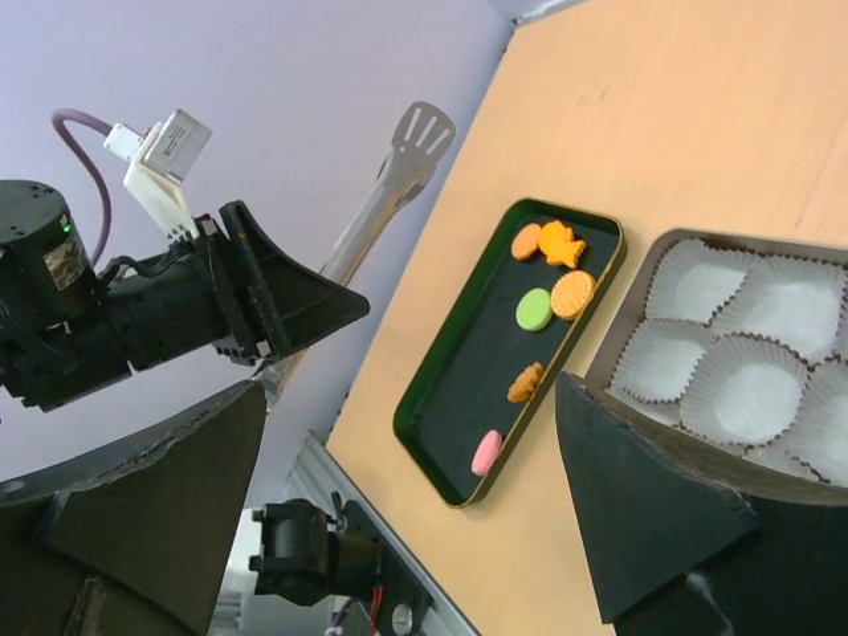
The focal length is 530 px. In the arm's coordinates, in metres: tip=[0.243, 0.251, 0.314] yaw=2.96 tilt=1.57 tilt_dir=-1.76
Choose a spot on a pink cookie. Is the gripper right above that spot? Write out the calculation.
Pink cookie: pixel (490, 447)
Going straight down, the gripper lands at: (809, 567)
Offset right in the picture ≈ -0.202 m
Offset up in the picture ≈ 0.143 m
Picture right, in the arm's axes = (cos(yaw), sin(yaw)) = (cos(2.96), sin(2.96)) = (-0.984, 0.181)
Picture up, in the arm's axes = (-sin(yaw), cos(yaw)) = (-0.181, -0.984)
Move = offset right · picture right + offset up · picture up = -0.202 · (-0.984, 0.181) + 0.143 · (-0.181, -0.984) = (0.173, -0.177) m
Target = tip + move = (0.243, 0.251) + (0.173, -0.177) = (0.416, 0.074) m
Distance to move = √(0.173² + (-0.177)²) = 0.248 m
Lined up (within 0.02 m)? 0.248 ≥ 0.02, so no
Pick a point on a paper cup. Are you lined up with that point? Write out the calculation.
Paper cup: pixel (696, 278)
Going straight down, the gripper lands at: (809, 567)
Offset right in the picture ≈ 0.020 m (measured parallel to the ground, though from here the point appears left of the landing spot)
Offset up in the picture ≈ 0.193 m
Picture right, in the arm's axes = (cos(yaw), sin(yaw)) = (cos(2.96), sin(2.96)) = (-0.984, 0.181)
Picture up, in the arm's axes = (-sin(yaw), cos(yaw)) = (-0.181, -0.984)
Move = offset right · picture right + offset up · picture up = 0.020 · (-0.984, 0.181) + 0.193 · (-0.181, -0.984) = (-0.055, -0.186) m
Target = tip + move = (0.243, 0.251) + (-0.055, -0.186) = (0.188, 0.065) m
Distance to move = √((-0.055)² + (-0.186)²) = 0.194 m
Lined up (within 0.02 m)? 0.194 ≥ 0.02, so no
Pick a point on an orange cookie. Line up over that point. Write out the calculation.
Orange cookie: pixel (573, 290)
Going straight down, the gripper lands at: (809, 567)
Offset right in the picture ≈ -0.081 m
Offset up in the picture ≈ 0.255 m
Picture right, in the arm's axes = (cos(yaw), sin(yaw)) = (cos(2.96), sin(2.96)) = (-0.984, 0.181)
Picture up, in the arm's axes = (-sin(yaw), cos(yaw)) = (-0.181, -0.984)
Move = offset right · picture right + offset up · picture up = -0.081 · (-0.984, 0.181) + 0.255 · (-0.181, -0.984) = (0.034, -0.266) m
Target = tip + move = (0.243, 0.251) + (0.034, -0.266) = (0.277, -0.015) m
Distance to move = √(0.034² + (-0.266)²) = 0.268 m
Lined up before moving (within 0.02 m)? 0.268 ≥ 0.02, so no
